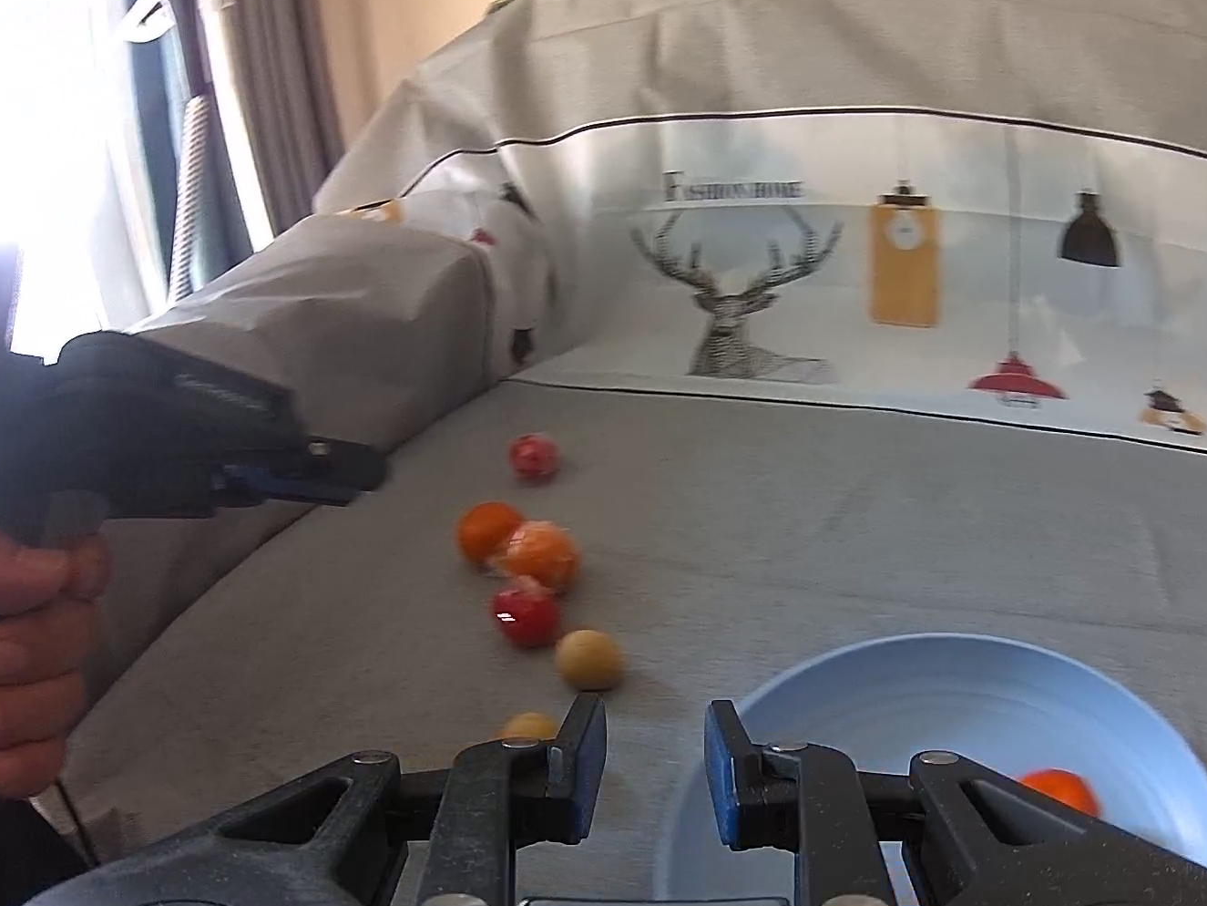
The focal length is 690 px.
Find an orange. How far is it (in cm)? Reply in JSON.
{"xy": [482, 532], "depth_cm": 36.0}
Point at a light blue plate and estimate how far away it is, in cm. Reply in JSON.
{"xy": [1014, 705], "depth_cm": 24.1}
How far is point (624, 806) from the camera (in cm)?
24.4
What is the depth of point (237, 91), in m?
0.58
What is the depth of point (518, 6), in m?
0.54
